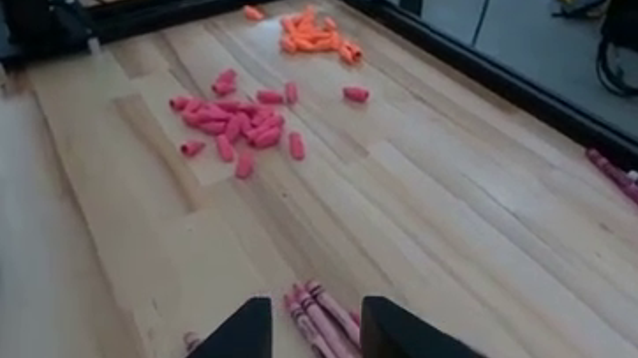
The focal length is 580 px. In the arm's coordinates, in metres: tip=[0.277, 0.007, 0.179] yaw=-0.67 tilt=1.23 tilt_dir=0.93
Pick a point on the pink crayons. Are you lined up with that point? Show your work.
Pink crayons: pixel (325, 335)
Where the gripper would land if lowered vertically: below the image
Error right in the image ≈ 0.010 m
Error up in the image ≈ 0.139 m
Image right, in the arm's axes = (cos(yaw), sin(yaw)) = (cos(-0.67), sin(-0.67)) = (0.784, -0.621)
Image up, in the arm's axes = (-sin(yaw), cos(yaw)) = (0.621, 0.784)
Move = error right * image right + error up * image up = 0.010 * (0.784, -0.621) + 0.139 * (0.621, 0.784) = (0.094, 0.103) m
Goal = tip + move = (0.277, 0.007) + (0.094, 0.103) = (0.371, 0.110) m
Distance to move = sqrt(0.094^2 + 0.103^2) = 0.139 m
Lined up (within 0.02 m)? 0.139 >= 0.02, so no
